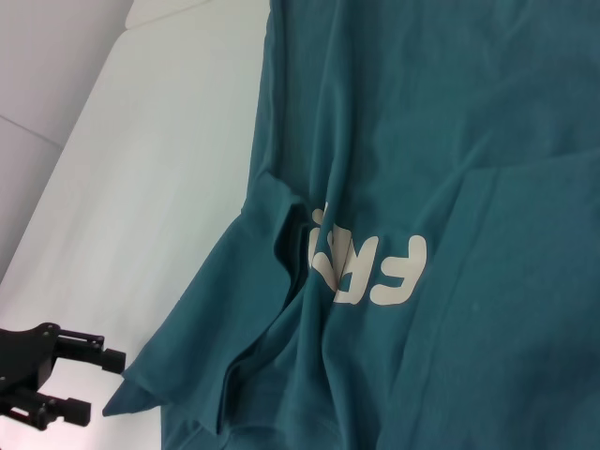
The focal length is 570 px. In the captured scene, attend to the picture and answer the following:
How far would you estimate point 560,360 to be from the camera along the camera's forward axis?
0.889 ft

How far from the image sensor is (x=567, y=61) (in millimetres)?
337

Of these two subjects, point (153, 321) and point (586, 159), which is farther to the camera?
point (153, 321)

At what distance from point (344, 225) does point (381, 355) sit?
99mm

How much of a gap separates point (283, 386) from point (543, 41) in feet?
0.899

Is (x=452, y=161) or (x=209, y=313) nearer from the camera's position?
(x=452, y=161)

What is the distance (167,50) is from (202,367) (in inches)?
19.03

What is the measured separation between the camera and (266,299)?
1.422 feet

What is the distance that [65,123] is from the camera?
941mm

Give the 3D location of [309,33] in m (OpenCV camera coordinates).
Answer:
(0.004, -0.183, 0.540)

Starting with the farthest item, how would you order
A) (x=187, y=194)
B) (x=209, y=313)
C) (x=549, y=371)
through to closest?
(x=187, y=194), (x=209, y=313), (x=549, y=371)

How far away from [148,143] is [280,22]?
0.739ft

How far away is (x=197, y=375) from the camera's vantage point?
0.438 meters

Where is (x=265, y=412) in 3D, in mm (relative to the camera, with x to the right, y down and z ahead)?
(-27, 124, 383)

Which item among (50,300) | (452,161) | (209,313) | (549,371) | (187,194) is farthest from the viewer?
(50,300)

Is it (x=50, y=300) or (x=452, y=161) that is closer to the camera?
(x=452, y=161)

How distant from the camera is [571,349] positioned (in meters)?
0.269

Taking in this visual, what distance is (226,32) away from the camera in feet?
2.183

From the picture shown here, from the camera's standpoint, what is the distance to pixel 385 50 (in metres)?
0.453

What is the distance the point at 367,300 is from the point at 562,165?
0.460ft

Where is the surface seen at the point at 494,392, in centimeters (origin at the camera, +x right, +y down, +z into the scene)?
(9.4, 8.2, 28.5)

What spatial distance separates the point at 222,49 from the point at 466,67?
0.350 m

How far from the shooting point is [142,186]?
65.9cm
